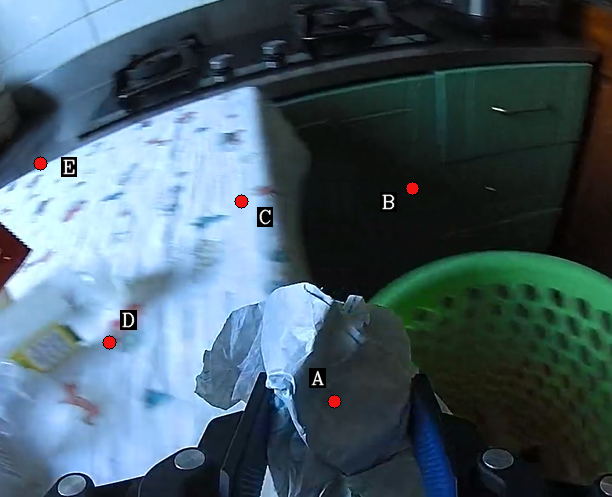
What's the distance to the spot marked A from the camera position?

90 mm

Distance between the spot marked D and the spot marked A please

239 mm

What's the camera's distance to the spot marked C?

363 mm

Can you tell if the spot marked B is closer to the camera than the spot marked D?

no

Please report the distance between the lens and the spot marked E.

665 mm

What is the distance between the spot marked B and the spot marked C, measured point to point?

563 mm

